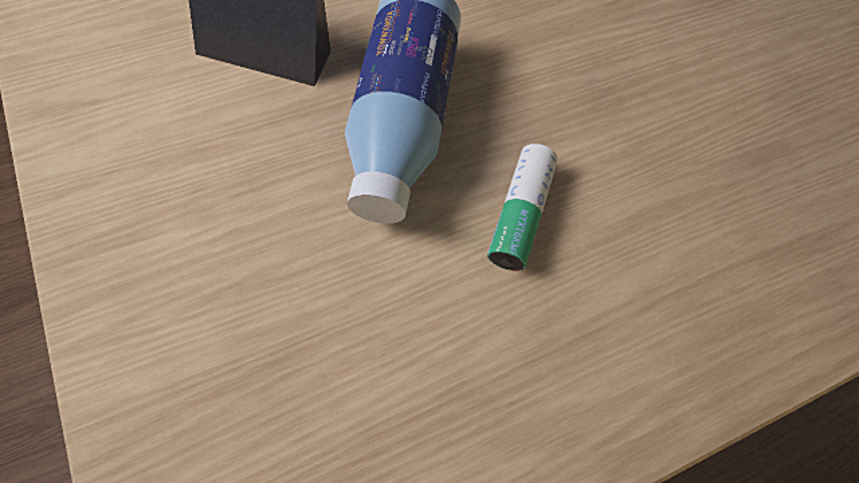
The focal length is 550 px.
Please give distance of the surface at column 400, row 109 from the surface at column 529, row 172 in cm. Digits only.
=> 7.8
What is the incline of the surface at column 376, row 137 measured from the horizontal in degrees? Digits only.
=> 29
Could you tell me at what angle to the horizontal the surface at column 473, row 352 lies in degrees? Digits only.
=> 0
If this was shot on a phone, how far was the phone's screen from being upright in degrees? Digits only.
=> 66
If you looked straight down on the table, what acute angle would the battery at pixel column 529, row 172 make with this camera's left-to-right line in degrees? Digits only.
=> 71
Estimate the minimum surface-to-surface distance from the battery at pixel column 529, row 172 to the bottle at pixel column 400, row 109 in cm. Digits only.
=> 4.4
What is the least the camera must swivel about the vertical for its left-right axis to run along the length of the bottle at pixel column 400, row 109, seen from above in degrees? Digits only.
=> 81
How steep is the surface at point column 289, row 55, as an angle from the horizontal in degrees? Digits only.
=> 67
